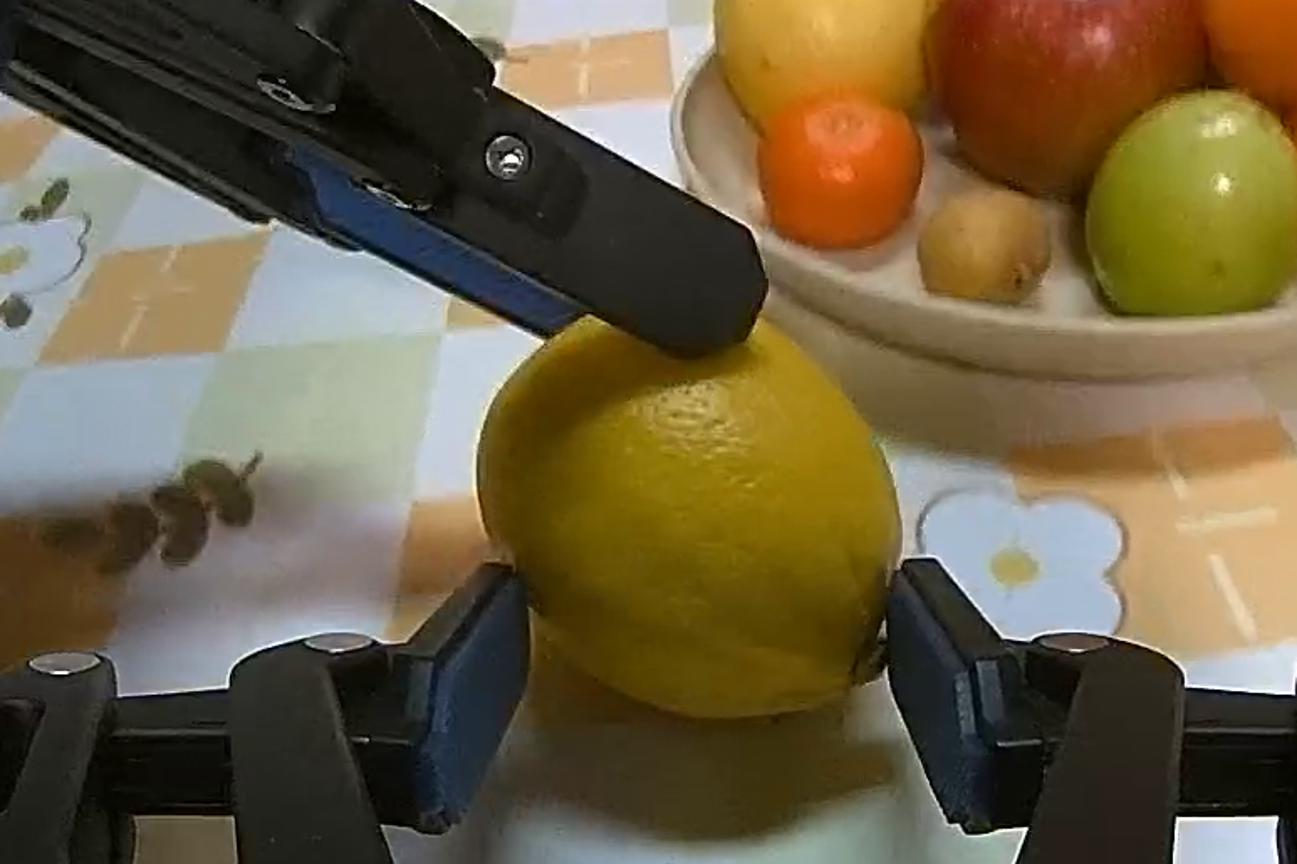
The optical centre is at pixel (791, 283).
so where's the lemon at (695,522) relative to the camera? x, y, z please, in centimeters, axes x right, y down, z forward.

(-0.1, 2.5, 13.3)

